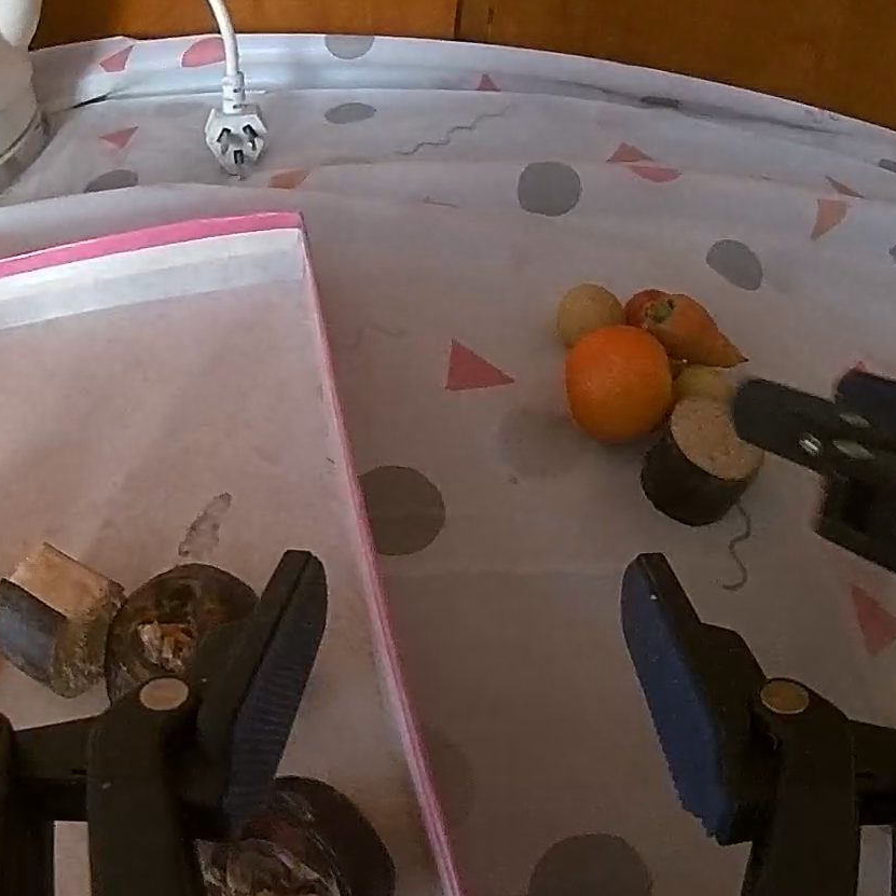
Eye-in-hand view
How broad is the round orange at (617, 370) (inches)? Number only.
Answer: 1.3
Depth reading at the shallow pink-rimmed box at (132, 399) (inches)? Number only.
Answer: 8.0
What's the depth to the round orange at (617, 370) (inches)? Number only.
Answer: 8.0
